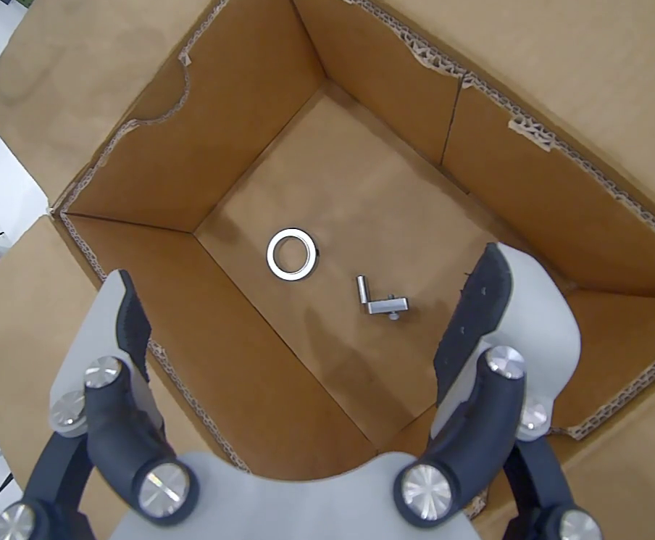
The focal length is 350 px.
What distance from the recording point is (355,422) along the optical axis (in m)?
0.324

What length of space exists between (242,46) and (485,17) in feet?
0.537

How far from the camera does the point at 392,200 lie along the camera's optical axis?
315mm

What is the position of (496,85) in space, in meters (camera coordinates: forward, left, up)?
(0.147, -0.074, 0.081)

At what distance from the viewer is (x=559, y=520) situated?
66 millimetres

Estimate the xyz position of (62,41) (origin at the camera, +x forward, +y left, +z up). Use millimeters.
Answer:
(212, 184, 157)

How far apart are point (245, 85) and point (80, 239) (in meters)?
0.166

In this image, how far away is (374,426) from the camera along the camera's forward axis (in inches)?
12.56

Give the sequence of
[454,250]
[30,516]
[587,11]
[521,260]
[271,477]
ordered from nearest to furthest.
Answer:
[30,516], [521,260], [587,11], [271,477], [454,250]

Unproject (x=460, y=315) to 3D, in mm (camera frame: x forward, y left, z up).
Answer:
(101, -38, -13)

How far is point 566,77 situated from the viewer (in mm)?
134

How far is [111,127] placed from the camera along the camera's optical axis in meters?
0.212

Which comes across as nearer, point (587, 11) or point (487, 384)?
point (487, 384)

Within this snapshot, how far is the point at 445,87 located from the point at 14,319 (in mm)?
303

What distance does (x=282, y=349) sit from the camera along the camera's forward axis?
12.95 inches

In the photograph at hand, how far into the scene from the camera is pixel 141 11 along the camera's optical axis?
200mm

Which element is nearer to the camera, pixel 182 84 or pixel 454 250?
pixel 182 84

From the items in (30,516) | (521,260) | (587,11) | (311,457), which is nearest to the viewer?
(30,516)

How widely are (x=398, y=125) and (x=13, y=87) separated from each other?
29.7 centimetres

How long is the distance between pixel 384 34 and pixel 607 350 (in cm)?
19.7

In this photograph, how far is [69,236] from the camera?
0.225m

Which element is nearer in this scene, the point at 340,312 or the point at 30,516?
the point at 30,516

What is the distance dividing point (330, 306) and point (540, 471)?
10.19 inches
